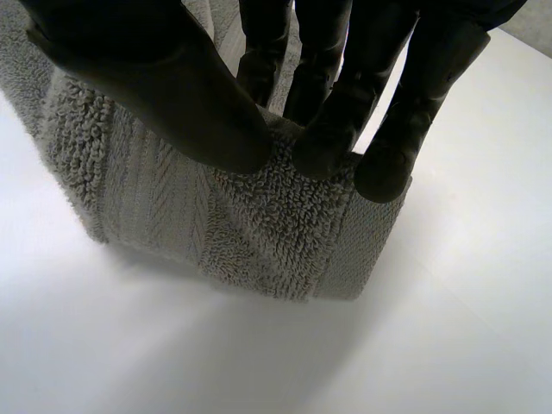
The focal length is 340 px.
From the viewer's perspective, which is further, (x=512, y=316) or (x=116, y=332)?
(x=512, y=316)

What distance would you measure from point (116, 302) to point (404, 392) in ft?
0.437

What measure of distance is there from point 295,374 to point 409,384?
0.055 m

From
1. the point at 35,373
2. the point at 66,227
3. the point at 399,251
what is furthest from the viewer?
the point at 399,251

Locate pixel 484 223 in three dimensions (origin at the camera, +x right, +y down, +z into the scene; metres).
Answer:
(0.147, 0.014, 0.234)

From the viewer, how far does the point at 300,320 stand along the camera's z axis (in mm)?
157

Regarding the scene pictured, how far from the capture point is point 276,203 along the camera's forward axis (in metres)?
0.128

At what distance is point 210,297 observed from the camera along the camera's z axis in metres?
0.153

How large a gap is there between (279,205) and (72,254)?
0.096m

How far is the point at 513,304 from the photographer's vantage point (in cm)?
19.8

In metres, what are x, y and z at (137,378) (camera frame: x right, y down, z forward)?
(-0.052, 0.067, 0.130)

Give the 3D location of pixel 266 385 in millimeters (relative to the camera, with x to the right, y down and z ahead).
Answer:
(-2, 75, 139)

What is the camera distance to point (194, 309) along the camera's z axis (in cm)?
14.9

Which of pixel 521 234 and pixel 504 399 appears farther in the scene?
pixel 521 234

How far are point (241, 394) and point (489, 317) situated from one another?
0.144 m

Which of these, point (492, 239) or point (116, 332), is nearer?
point (116, 332)

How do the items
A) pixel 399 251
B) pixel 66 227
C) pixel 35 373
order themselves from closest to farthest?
1. pixel 35 373
2. pixel 66 227
3. pixel 399 251

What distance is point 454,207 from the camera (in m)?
0.236

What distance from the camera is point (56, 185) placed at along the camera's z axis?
0.549 ft

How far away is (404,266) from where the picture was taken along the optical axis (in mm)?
192

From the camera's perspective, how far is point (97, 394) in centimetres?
12.4

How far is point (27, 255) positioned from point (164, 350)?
0.073 metres
